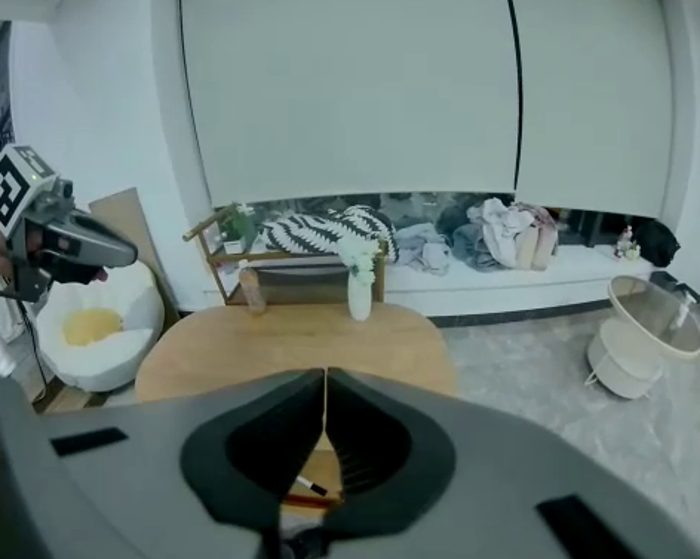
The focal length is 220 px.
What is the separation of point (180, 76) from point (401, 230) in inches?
61.69

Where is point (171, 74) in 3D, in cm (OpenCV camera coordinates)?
(-93.4, -108.9, 69.4)

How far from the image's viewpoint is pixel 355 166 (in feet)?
3.318

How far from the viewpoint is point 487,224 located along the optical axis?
3.444 ft

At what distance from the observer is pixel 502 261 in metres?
0.998

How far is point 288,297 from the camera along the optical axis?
2.895 ft

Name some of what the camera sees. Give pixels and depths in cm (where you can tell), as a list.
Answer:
- drawer (307, 484)
- bottle (251, 291): 72.5 cm
- white tub (636, 332)

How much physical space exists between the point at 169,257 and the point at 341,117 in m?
1.277

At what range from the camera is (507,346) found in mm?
1116

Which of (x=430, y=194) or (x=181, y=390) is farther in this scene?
(x=430, y=194)

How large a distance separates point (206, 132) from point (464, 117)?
4.340ft

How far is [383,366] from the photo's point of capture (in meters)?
0.594

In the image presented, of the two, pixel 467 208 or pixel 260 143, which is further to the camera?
pixel 467 208

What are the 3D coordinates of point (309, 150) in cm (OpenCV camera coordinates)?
(-19.0, -62.5, 97.5)

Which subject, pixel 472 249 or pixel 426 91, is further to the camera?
pixel 472 249

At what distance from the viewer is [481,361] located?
41.95 inches

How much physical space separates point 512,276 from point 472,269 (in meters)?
0.229

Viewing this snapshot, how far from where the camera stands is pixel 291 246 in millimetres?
680
